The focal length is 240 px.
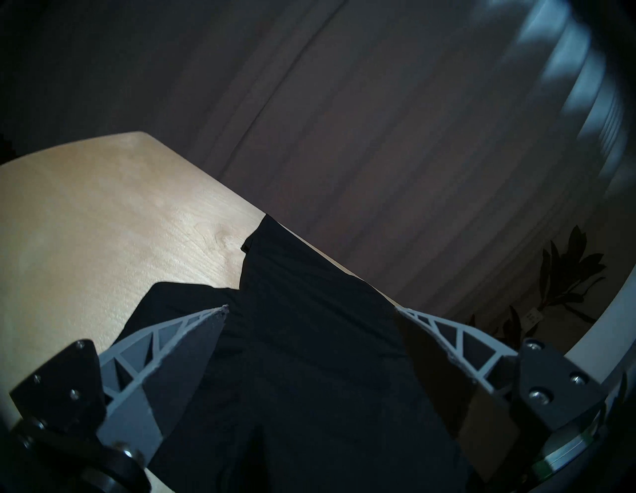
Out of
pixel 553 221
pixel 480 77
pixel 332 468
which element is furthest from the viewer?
pixel 553 221

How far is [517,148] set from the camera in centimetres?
100.1

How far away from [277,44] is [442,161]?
2.743ft

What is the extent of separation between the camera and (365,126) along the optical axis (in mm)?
965

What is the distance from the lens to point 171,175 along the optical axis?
38.8 cm

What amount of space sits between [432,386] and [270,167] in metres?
1.034

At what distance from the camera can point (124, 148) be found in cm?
34.9

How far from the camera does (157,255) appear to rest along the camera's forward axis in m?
0.249

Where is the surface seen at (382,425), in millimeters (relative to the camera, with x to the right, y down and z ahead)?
(80, 210, 257)

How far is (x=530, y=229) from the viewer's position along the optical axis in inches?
46.68

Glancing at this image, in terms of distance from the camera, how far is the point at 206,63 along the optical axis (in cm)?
80.9

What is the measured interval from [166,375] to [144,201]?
1.001 feet

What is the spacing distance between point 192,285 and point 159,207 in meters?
0.143

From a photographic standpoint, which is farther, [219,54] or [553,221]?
[553,221]

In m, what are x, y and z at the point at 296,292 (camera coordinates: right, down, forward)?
(-0.027, 0.070, 0.361)

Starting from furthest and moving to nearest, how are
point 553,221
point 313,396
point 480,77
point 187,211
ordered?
point 553,221 > point 480,77 > point 187,211 > point 313,396

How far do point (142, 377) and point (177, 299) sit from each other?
0.174 m

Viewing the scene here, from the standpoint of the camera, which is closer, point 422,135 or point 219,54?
point 219,54

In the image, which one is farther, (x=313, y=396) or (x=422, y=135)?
(x=422, y=135)

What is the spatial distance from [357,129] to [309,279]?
0.796 metres

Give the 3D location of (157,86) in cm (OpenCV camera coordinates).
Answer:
(-61.6, -62.5, 82.3)

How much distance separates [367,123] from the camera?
960 millimetres

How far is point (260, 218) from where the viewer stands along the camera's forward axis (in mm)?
497
